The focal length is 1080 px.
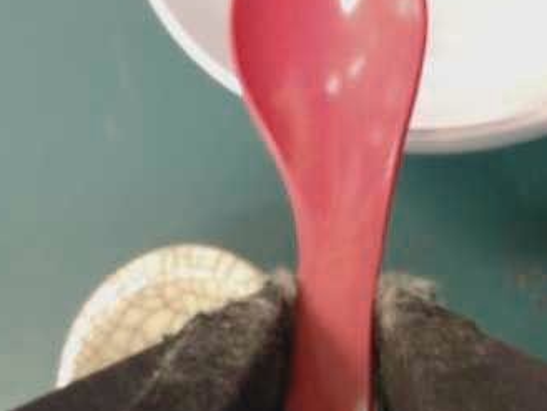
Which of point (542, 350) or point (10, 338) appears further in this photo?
point (10, 338)

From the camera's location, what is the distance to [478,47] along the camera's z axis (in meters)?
0.283

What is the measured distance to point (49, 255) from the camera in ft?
1.016

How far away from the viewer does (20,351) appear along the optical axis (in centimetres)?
30.1

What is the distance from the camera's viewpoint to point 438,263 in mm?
278

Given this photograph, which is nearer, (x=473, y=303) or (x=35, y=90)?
(x=473, y=303)

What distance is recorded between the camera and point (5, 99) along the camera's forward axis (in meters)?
0.334

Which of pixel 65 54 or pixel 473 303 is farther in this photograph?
pixel 65 54

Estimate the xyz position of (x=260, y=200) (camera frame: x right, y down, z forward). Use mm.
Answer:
(-4, -1, 299)

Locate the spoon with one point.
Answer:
(331, 34)

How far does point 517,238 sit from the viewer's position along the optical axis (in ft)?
0.903

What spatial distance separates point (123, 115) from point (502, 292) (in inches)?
4.84

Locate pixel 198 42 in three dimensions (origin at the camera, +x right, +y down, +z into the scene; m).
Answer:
(-0.016, -0.035, 0.234)

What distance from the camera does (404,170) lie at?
291mm

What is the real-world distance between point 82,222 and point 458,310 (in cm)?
11.0

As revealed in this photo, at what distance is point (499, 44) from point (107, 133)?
4.56 inches

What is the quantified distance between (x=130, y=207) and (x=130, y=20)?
6.1 centimetres

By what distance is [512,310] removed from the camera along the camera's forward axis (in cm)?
26.9
